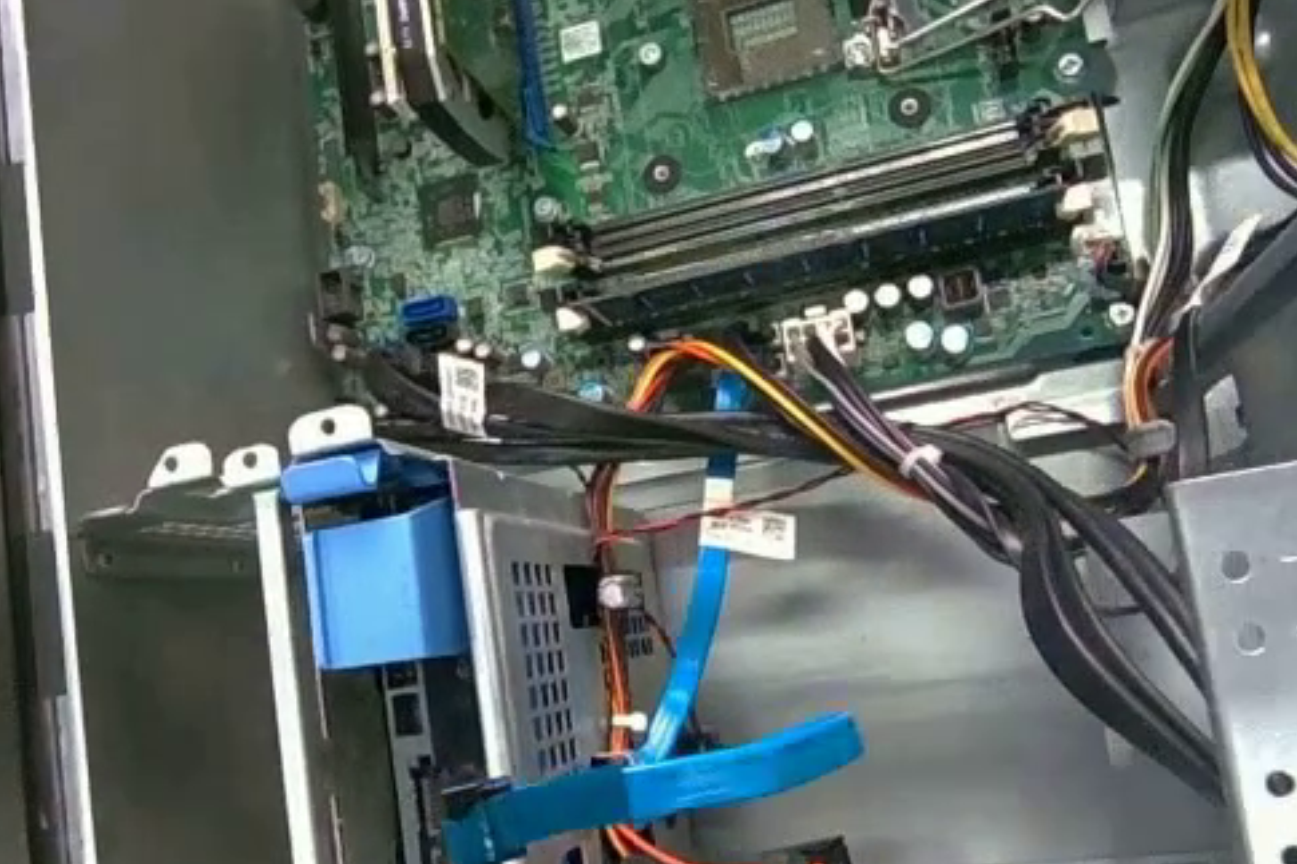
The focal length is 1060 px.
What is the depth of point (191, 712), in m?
0.265
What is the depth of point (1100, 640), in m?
0.192
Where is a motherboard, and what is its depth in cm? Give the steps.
Location: (771, 108)
Edge pixels: (314, 132), (1100, 132)
Size in the image = 1100 - 314 = 786 px
Real size ≈ 25.2 cm
Distance = focal length × real size / size in the image = 1060 × 25.2 / 786 = 34.0 cm
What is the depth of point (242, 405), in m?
0.298
